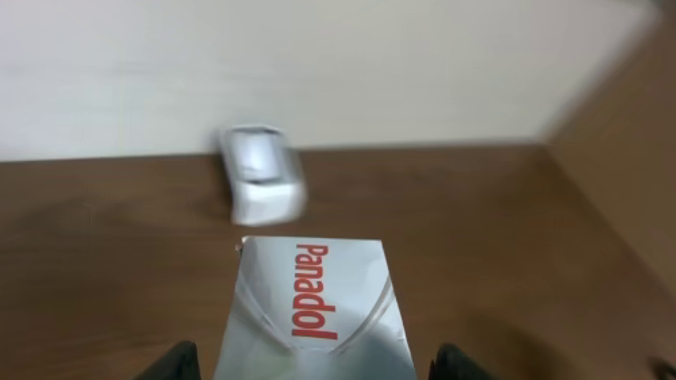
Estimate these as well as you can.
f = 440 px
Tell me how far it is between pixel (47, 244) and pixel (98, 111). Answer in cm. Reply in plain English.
Pixel (47, 244) and pixel (98, 111) sit about 17.0 cm from each other.
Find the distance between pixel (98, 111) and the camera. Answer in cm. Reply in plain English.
The distance between the lens and pixel (98, 111) is 53.4 cm.
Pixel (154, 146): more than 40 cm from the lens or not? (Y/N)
Y
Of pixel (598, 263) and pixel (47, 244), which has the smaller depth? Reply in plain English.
Pixel (598, 263) and pixel (47, 244) differ in depth, and the closer of them is pixel (47, 244).
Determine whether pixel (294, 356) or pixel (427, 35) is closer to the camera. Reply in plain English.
From the camera's viewpoint, the closer of pixel (294, 356) and pixel (427, 35) is pixel (294, 356).
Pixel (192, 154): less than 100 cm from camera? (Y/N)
Y
